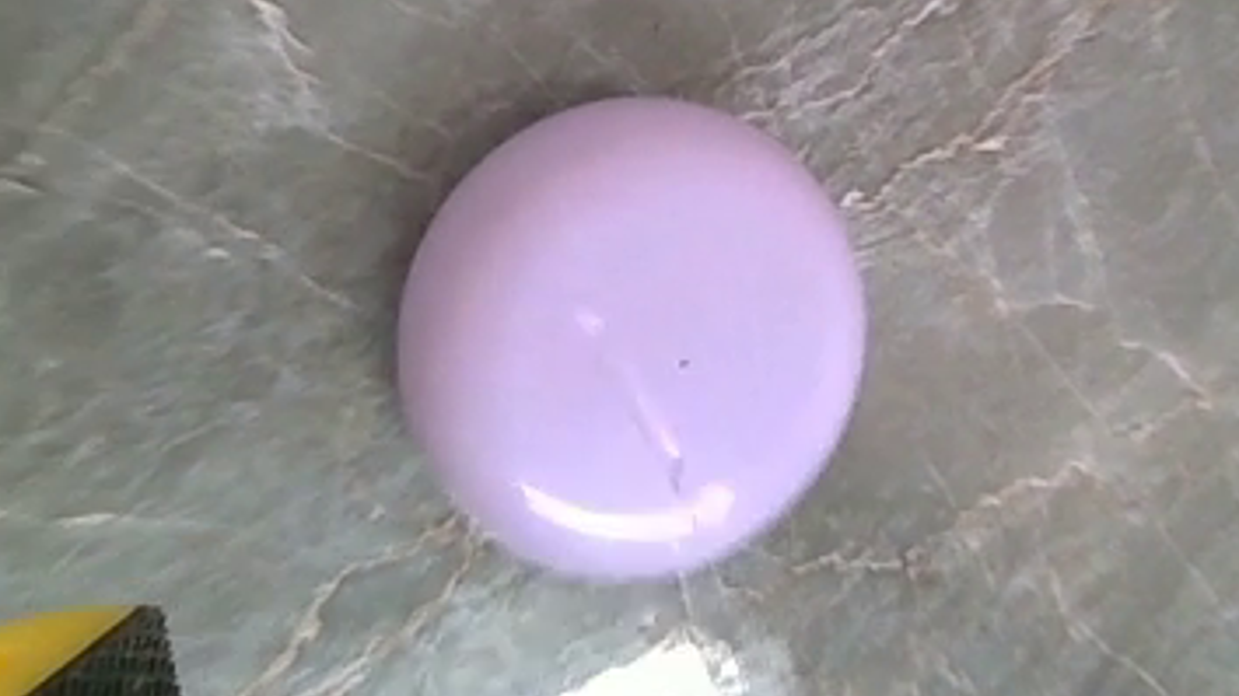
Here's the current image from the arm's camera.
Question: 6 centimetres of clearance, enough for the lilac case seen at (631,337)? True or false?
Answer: True.

